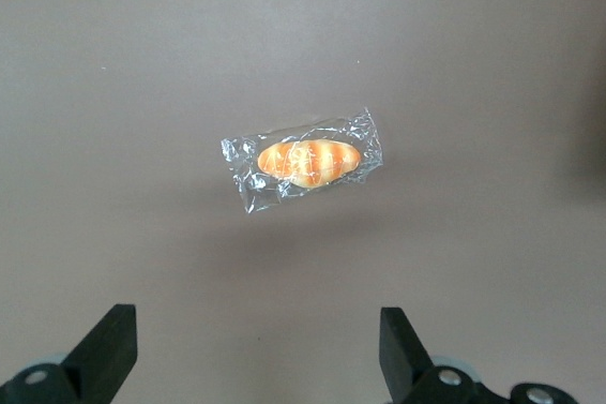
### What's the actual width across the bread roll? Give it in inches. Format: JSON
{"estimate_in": 2.5}

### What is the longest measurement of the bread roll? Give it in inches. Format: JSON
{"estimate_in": 5.2}

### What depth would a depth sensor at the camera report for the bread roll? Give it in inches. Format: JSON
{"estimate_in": 20.9}

